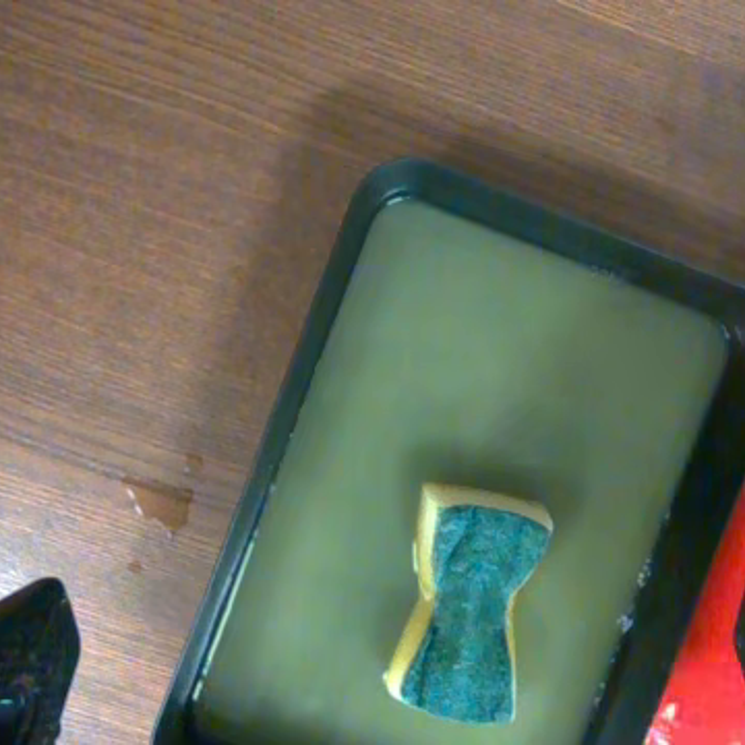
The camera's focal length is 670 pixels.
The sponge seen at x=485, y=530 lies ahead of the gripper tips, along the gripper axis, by 0.150 m.
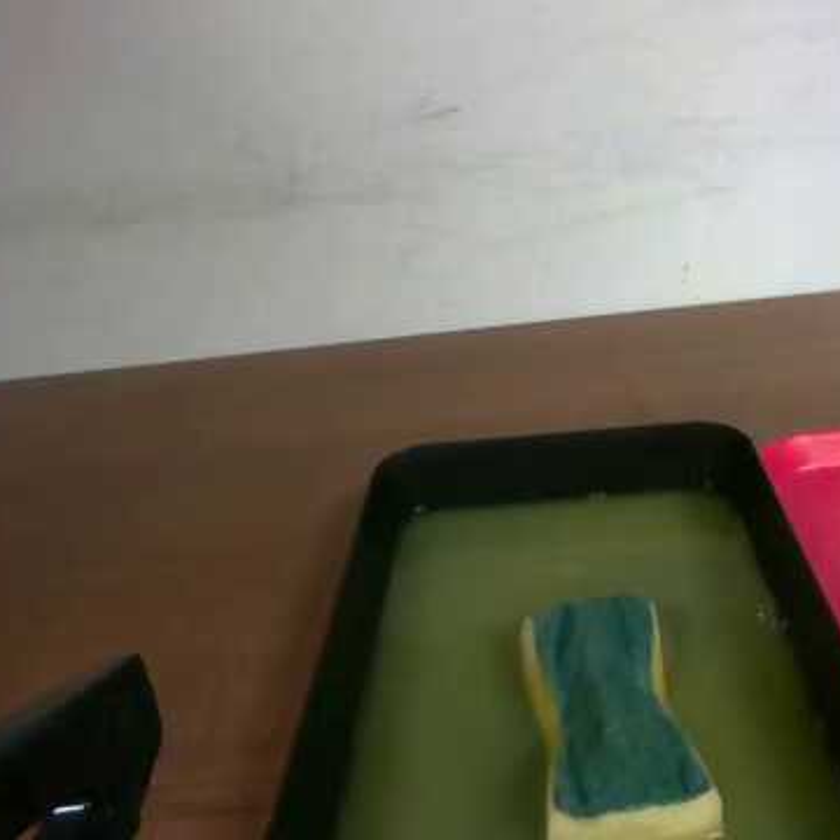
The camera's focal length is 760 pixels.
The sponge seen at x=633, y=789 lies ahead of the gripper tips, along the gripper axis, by 0.085 m.
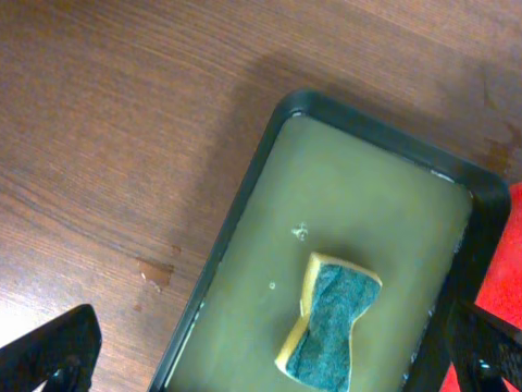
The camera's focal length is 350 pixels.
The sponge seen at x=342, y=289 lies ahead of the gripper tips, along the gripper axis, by 0.131 m.
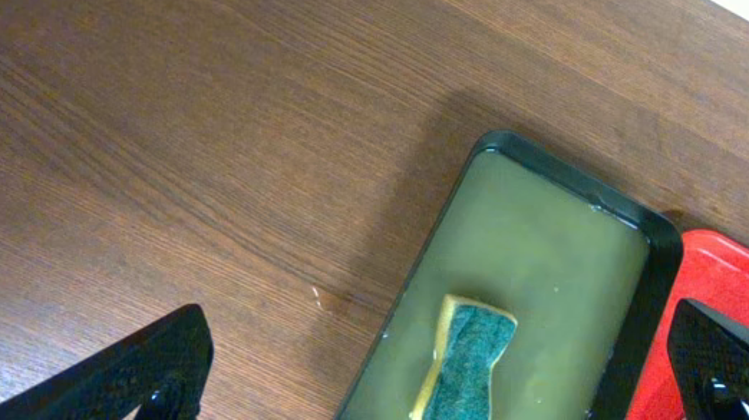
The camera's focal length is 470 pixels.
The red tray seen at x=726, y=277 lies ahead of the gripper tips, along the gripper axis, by 0.253 m.
